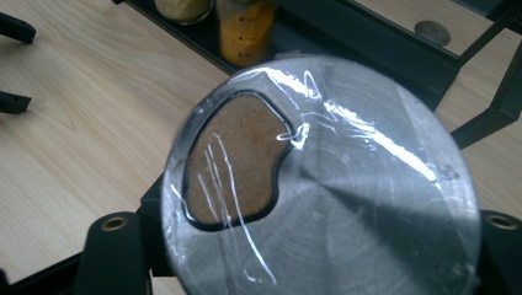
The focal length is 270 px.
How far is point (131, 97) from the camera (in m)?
0.28
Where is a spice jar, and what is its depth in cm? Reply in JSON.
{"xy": [188, 12], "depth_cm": 29.2}
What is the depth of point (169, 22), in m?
0.31
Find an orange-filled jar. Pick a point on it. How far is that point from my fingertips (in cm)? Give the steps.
Where the fingertips would meet: pixel (281, 163), depth ≈ 11.2 cm
Orange-filled jar: pixel (246, 15), depth ≈ 23.2 cm
Forward = object depth - fingertip depth = 23.2 - 11.2 = 12.0 cm
Right of the fingertips ≈ -2.1 cm
Down from the fingertips ≈ -12.2 cm
Distance = √(forward² + right² + down²) = √(12.0² + (-2.1)² + (-12.2)²) = 17.2 cm
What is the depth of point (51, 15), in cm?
31.8
